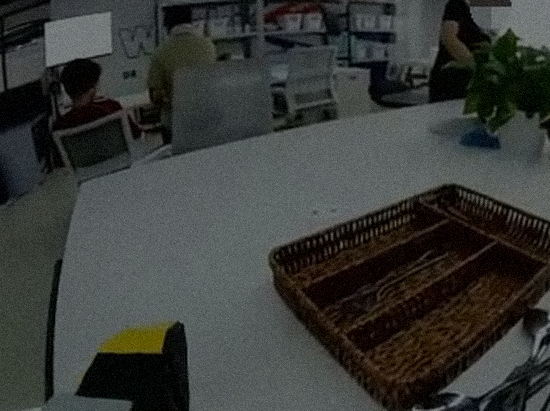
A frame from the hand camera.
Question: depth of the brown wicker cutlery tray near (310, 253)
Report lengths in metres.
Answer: 0.475

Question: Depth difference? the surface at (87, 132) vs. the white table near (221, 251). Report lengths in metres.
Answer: 1.150

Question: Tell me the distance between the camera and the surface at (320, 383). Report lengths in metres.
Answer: 0.312

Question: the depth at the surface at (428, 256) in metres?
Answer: 0.451

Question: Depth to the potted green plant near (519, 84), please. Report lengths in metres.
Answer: 0.643

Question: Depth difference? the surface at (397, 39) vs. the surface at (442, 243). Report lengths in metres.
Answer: 4.676

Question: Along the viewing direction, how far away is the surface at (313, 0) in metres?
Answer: 4.632

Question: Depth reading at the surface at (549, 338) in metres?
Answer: 0.276

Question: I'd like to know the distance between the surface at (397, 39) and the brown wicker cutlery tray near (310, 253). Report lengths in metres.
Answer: 5.790

